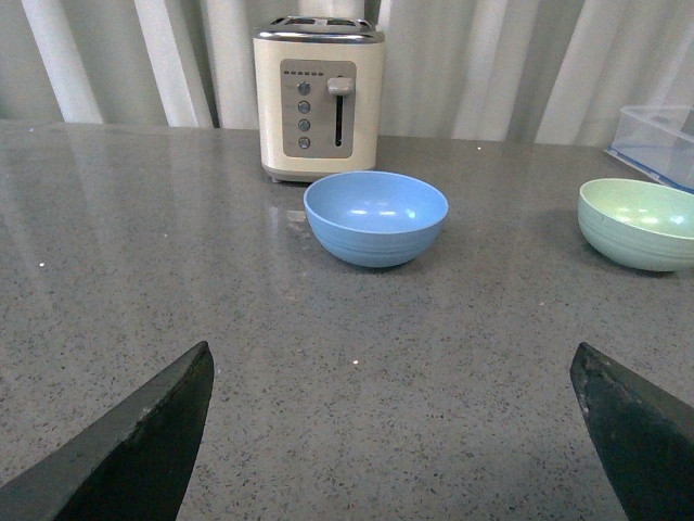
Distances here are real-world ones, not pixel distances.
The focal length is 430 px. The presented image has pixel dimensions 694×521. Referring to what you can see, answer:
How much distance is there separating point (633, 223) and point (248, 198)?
44.3cm

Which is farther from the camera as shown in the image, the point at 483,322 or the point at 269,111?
the point at 269,111

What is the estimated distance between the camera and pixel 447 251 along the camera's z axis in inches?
17.40

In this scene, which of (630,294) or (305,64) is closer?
(630,294)

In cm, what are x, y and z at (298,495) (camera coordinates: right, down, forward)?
(-2.5, 11.9, 22.4)

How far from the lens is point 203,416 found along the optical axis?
0.310 ft

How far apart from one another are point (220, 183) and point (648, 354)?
495 mm

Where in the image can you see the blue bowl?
(375, 223)

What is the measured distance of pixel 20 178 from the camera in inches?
22.10

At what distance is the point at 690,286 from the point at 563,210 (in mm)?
170

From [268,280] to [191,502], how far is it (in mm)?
200

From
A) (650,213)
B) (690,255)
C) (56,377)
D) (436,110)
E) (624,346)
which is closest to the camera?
(56,377)

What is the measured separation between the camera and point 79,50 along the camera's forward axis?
0.726m

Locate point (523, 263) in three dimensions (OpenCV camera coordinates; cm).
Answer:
(17.4, -0.4, 42.6)

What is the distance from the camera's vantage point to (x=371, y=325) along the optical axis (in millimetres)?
340

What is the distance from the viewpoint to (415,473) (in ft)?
0.774

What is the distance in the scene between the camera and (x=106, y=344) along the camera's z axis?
31.1 centimetres

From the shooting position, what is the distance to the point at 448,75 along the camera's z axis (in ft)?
2.438
